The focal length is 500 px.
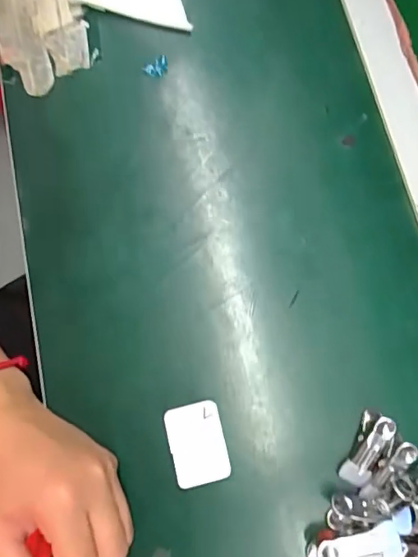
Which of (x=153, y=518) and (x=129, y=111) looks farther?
(x=129, y=111)

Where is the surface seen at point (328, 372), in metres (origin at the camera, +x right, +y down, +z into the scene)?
(0.087, 0.067, 0.356)

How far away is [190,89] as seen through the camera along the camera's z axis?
415 millimetres

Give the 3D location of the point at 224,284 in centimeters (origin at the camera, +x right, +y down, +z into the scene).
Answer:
(1.3, 0.4, 37.9)

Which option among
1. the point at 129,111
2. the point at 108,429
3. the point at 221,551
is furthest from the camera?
the point at 129,111

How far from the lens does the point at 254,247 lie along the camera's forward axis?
384 mm

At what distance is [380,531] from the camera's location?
30.7 centimetres

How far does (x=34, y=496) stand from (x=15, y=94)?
1.014 ft

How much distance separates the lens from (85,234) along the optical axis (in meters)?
0.389

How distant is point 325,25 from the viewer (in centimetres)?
42.2

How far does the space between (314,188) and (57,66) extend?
0.773ft

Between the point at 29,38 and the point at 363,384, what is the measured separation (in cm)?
38.4

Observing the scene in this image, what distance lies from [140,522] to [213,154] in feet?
0.893

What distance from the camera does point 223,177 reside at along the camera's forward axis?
397mm

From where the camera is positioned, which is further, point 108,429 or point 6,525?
point 108,429

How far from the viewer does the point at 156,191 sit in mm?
399

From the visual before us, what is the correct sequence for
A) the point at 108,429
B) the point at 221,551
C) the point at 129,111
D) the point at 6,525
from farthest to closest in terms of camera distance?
the point at 129,111 > the point at 108,429 > the point at 221,551 > the point at 6,525

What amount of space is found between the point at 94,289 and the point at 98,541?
0.169 meters

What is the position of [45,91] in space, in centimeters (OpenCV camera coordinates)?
(-13.1, -15.3, 41.9)

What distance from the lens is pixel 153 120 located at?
0.409 metres

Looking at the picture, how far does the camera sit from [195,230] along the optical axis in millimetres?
391

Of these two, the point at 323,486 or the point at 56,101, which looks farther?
the point at 56,101

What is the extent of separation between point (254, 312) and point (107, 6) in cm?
29.3
